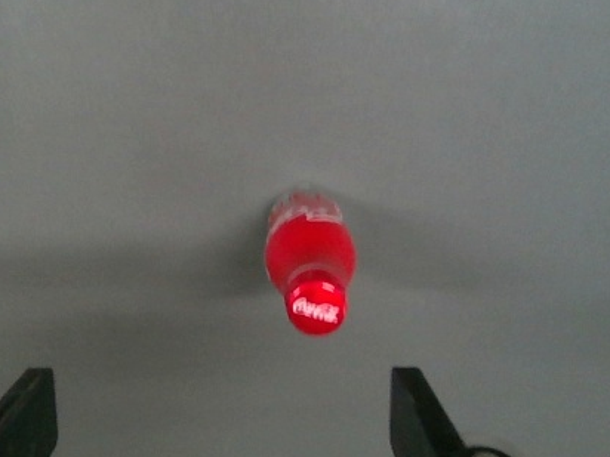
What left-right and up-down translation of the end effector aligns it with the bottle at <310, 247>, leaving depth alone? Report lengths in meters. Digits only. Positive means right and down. [+0.038, -0.004]
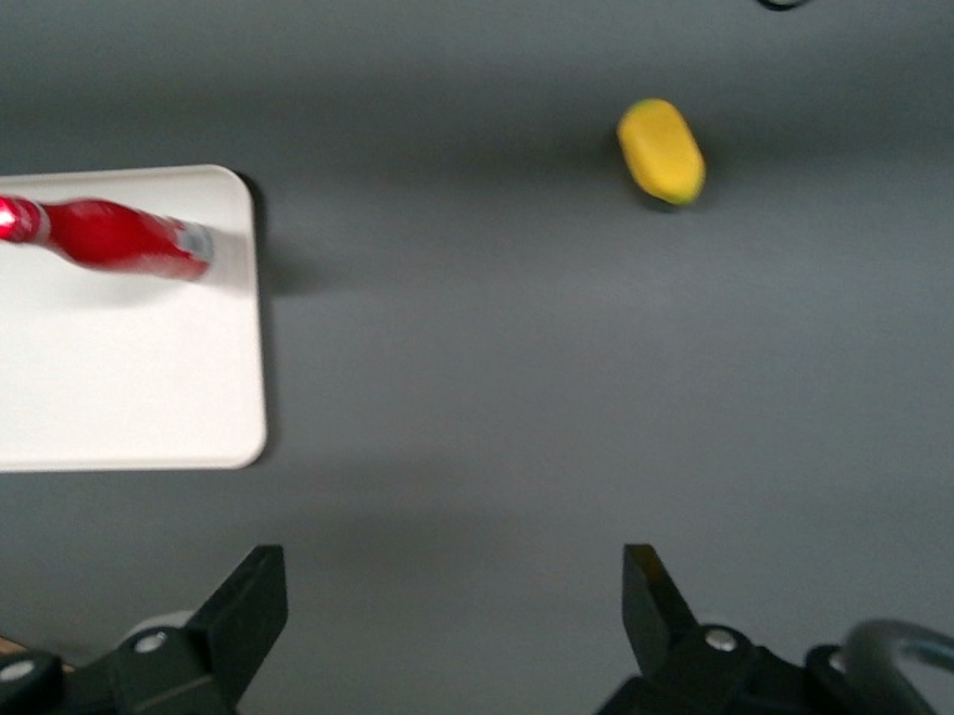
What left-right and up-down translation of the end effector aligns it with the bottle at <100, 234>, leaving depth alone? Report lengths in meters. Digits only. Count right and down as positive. [-0.253, -0.107]
